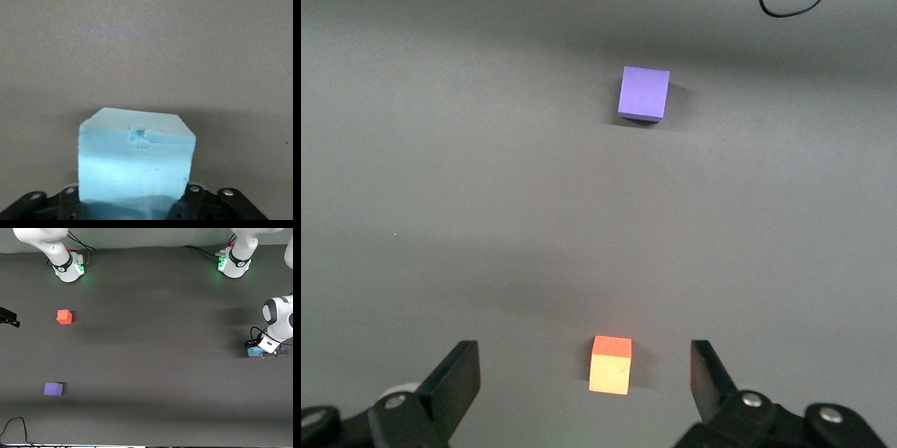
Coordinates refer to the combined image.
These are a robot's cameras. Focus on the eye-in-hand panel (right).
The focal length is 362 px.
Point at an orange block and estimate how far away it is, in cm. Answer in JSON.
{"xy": [610, 365], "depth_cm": 54.9}
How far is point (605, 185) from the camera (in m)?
0.565
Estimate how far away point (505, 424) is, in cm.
65.0
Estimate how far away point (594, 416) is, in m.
0.633
